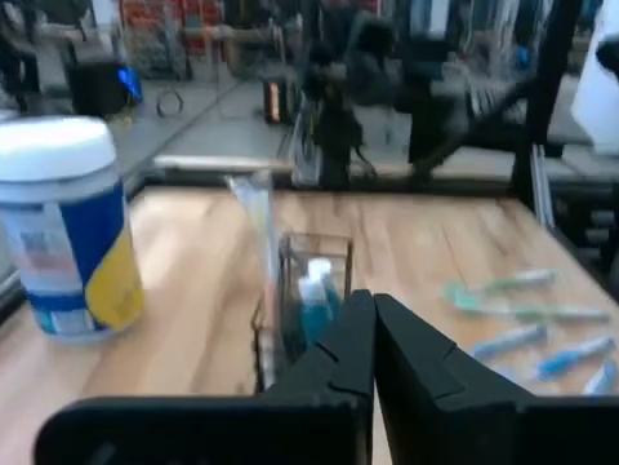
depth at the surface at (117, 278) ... 44.7 centimeters.
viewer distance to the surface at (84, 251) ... 41.1 centimeters.
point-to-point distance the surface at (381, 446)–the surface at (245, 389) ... 14.0 centimeters.
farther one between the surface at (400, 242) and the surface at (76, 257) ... The surface at (400, 242).
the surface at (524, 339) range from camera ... 46.6 centimeters.
